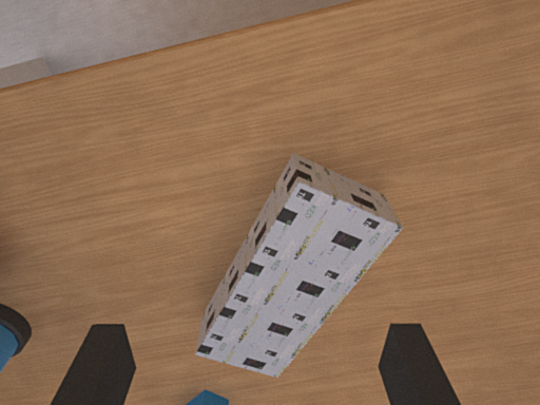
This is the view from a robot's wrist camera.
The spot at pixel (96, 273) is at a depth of 39.3 cm.
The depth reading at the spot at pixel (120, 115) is 29.9 cm.
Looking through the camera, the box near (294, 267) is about 31.6 cm away.
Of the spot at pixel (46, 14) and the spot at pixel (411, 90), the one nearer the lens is the spot at pixel (411, 90).
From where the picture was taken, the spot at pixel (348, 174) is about 33.2 cm away.
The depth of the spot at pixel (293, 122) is 30.5 cm.
